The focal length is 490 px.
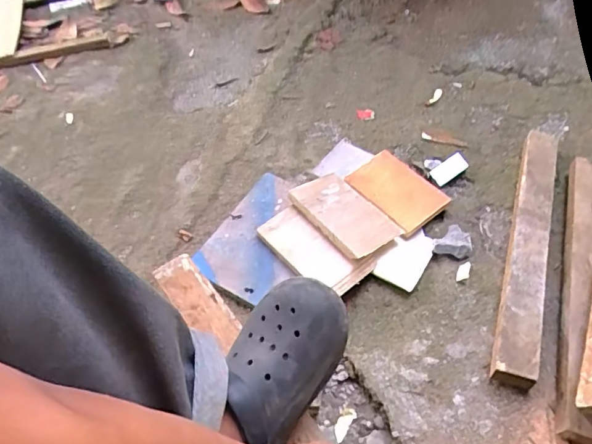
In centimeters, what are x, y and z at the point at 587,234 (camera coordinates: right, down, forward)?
(48.0, 2.1, 80.5)

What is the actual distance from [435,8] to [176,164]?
94.2cm

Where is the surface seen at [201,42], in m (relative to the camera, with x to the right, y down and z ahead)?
(-0.274, -0.524, 1.429)

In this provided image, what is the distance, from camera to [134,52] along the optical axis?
1.35m

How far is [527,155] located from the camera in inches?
36.84

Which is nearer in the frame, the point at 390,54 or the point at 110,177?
the point at 110,177

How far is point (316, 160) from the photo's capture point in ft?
3.40

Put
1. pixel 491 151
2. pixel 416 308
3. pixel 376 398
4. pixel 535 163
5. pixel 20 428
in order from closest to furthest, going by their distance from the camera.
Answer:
pixel 20 428, pixel 376 398, pixel 416 308, pixel 535 163, pixel 491 151

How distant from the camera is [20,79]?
50.30 inches

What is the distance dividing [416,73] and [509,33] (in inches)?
12.83

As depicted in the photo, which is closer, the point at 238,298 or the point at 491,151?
the point at 238,298

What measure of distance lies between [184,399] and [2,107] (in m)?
1.10

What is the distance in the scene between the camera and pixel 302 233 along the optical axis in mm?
843

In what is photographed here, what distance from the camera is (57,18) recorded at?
141.8 cm

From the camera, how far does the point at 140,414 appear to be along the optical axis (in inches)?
11.58

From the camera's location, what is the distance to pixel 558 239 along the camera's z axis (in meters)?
0.84

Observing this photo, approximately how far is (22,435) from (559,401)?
0.66 m

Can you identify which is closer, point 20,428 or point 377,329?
point 20,428

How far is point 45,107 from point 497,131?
3.526 feet

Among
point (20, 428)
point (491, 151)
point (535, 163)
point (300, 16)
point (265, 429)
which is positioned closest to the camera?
point (20, 428)

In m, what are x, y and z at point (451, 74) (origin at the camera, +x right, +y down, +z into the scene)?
(0.377, -0.356, 1.187)

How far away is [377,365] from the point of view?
73.3 cm

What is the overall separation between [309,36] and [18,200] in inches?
46.82
